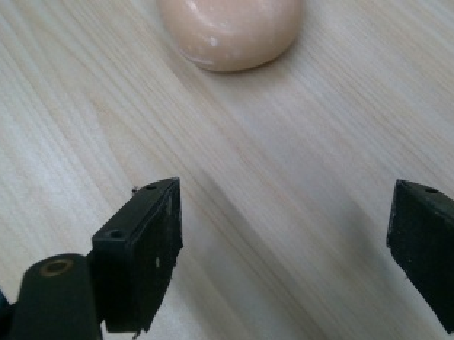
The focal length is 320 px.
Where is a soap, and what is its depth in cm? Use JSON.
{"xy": [232, 34], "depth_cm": 11.3}
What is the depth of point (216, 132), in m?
0.128
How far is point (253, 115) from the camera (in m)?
0.129
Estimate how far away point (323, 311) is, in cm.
11.5
